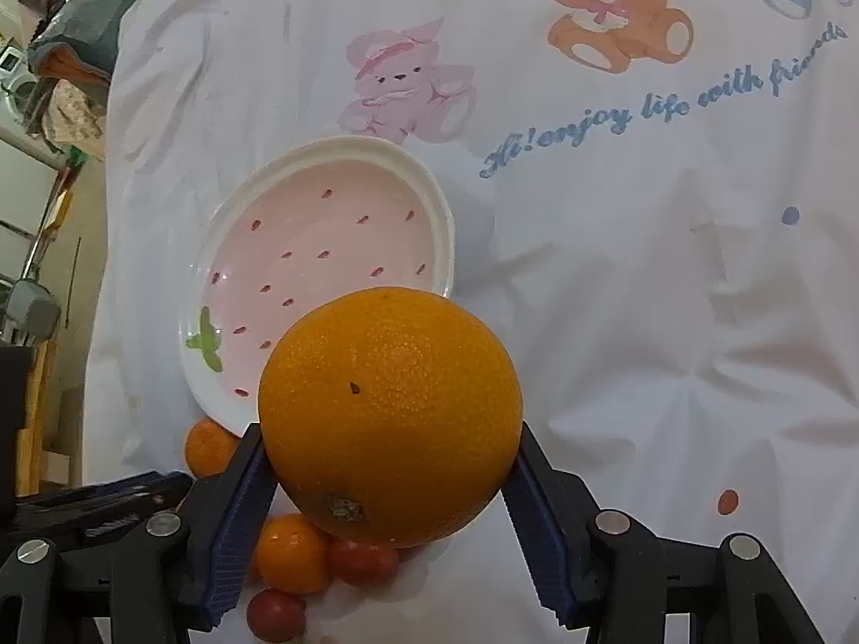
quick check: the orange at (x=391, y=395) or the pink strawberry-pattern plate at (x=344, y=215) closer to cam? I'd say the orange.
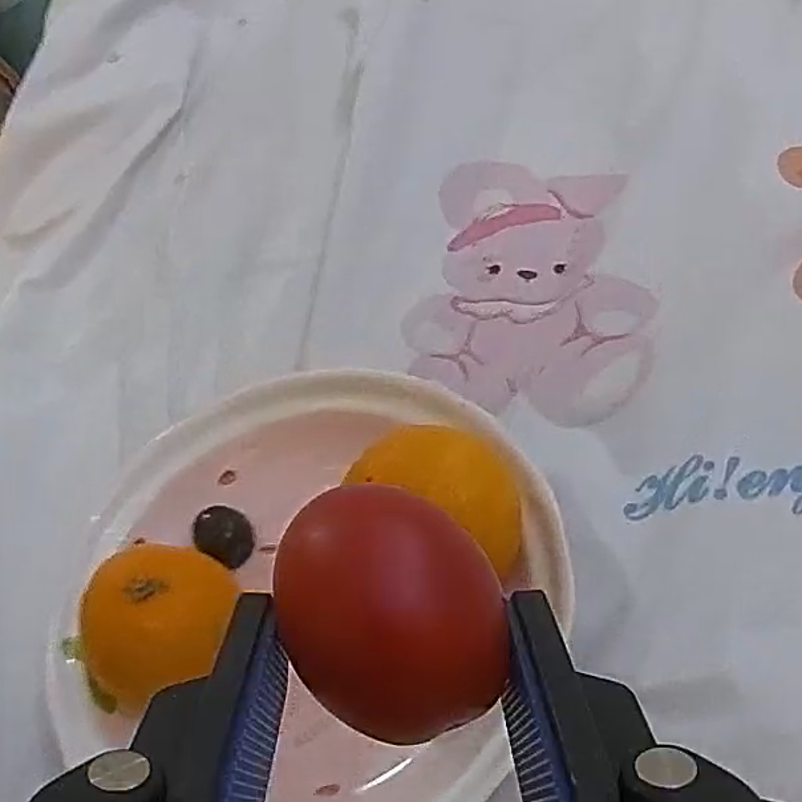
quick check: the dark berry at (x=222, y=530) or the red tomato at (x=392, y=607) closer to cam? I'd say the red tomato.
